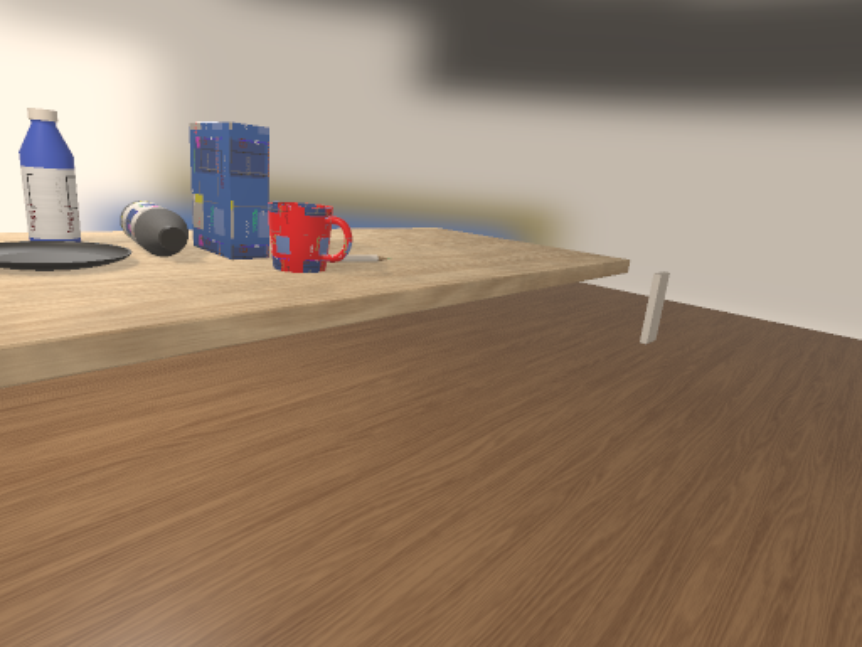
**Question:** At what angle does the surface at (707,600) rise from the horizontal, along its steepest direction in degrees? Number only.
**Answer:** 0

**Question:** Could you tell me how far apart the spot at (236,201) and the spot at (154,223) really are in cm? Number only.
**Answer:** 10.6

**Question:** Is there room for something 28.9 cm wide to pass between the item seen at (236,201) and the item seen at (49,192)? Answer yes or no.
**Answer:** No

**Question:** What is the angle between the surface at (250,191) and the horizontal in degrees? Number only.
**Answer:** 90

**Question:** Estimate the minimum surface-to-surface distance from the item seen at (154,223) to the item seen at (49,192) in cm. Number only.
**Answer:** 5.4

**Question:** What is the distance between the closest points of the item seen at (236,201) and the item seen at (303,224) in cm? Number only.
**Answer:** 4.1

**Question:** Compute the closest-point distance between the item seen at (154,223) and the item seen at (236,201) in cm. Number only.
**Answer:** 2.8

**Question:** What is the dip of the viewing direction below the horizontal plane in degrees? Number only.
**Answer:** 15

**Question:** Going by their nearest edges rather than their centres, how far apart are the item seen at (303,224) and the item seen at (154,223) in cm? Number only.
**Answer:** 10.1

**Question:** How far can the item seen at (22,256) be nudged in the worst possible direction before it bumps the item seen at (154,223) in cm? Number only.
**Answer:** 1.9

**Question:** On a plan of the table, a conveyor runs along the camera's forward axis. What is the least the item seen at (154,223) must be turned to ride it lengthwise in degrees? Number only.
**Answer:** 39

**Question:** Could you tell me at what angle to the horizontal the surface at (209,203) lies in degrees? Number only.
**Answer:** 90

